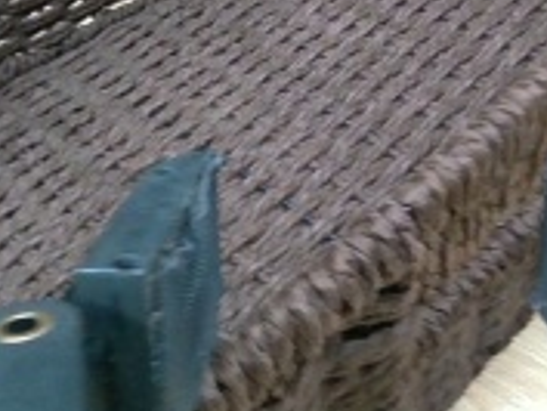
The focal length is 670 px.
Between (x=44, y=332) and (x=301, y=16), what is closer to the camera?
(x=44, y=332)

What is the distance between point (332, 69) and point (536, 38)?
3.55 inches

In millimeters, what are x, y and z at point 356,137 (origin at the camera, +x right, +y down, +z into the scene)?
(33, -27, 263)

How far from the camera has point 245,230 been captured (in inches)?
9.62

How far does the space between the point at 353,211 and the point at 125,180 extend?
9.2cm

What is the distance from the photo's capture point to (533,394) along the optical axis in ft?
0.649

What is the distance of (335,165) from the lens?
0.839 feet

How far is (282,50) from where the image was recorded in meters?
0.305

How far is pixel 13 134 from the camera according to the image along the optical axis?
296 millimetres

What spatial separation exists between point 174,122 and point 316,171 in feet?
0.227

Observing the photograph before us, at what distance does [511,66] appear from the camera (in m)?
0.273

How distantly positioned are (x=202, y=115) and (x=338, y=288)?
7.75 inches

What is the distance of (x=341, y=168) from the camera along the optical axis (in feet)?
0.835

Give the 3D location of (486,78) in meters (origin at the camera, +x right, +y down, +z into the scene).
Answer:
(0.089, -0.053, 0.271)

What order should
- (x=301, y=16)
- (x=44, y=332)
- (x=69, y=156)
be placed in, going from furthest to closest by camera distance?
(x=301, y=16), (x=69, y=156), (x=44, y=332)

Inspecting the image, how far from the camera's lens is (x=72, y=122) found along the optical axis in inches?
11.65

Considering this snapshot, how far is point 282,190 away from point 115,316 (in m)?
0.184

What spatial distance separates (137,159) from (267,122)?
0.179 ft

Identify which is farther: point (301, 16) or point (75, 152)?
point (301, 16)

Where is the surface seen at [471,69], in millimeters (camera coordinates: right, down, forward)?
(84, -58, 276)

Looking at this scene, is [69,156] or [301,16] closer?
[69,156]

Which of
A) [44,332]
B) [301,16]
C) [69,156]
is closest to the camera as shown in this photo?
[44,332]

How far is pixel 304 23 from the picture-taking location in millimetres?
316
